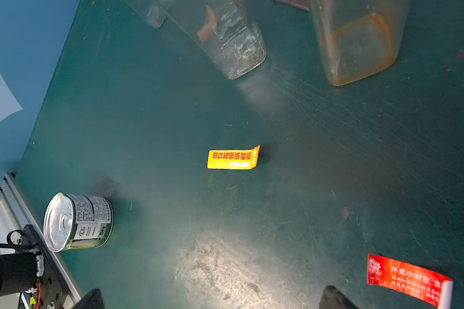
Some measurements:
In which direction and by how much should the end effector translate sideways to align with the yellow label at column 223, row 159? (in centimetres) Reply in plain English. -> The lateral move that lines the hand up with the yellow label at column 223, row 159 is 1.8 cm right.
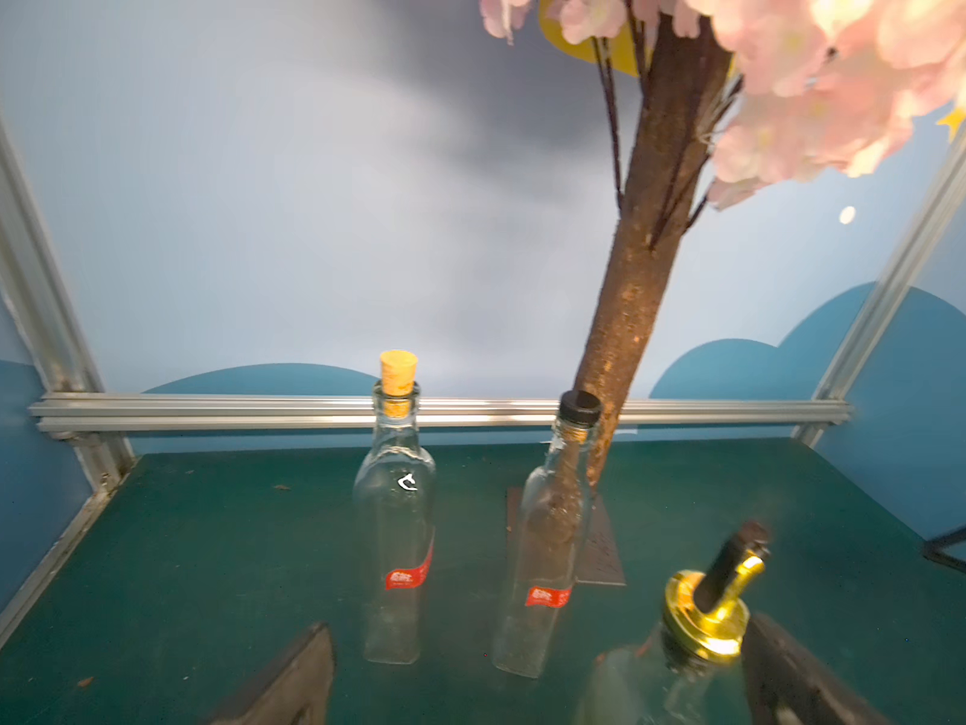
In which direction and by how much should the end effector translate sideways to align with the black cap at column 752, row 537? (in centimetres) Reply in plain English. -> The lateral move that lines the hand up with the black cap at column 752, row 537 is 7.6 cm right.
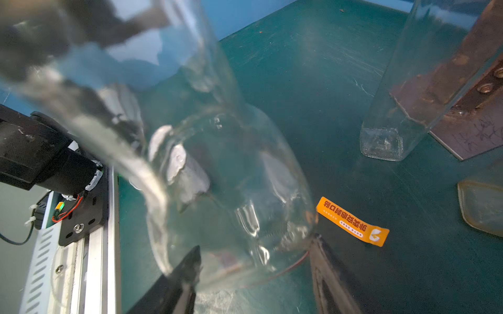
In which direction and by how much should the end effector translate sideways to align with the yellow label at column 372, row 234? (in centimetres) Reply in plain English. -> The lateral move that lines the hand up with the yellow label at column 372, row 234 is 13.7 cm right.
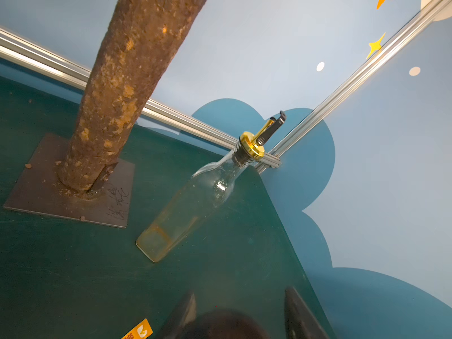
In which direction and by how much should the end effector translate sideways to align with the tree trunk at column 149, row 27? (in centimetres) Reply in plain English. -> The lateral move that lines the hand up with the tree trunk at column 149, row 27 is 7.8 cm left.
